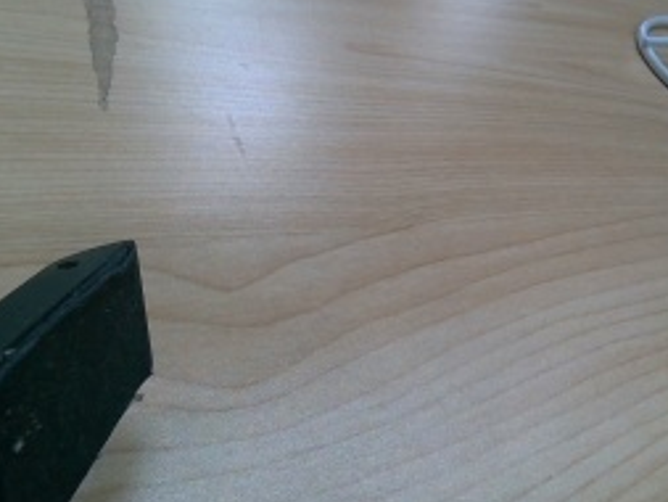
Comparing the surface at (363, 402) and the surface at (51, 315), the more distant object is the surface at (363, 402).
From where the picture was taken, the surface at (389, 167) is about 7.0 inches away.
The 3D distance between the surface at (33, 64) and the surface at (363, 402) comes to 5.2 inches.
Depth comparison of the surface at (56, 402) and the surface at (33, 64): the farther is the surface at (33, 64).
